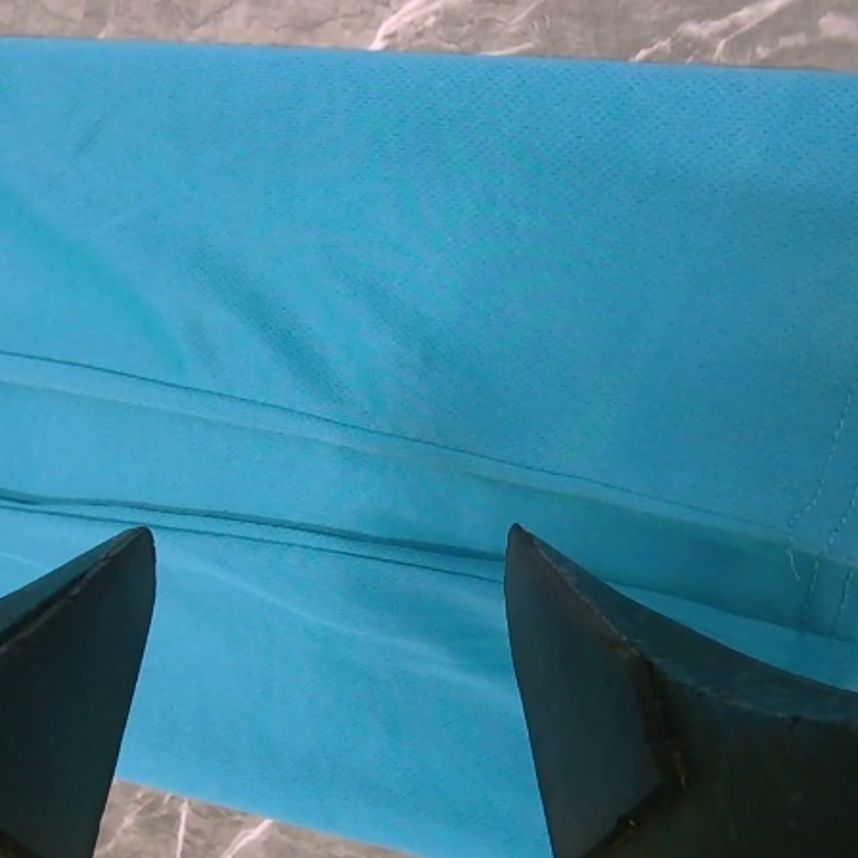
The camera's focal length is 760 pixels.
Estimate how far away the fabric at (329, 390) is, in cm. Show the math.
Physical size ≈ 23.2 cm
Edge pixels: (311, 826), (343, 54)
Size in the image = √((343 - 311)² + (826 - 54)²) = 773 px
Distance from the camera = focal length · physical size / size in the image = 760 · 23.2 / 773 = 22.8 cm
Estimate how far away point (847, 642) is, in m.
0.192
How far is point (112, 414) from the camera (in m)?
0.237
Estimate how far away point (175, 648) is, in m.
0.246
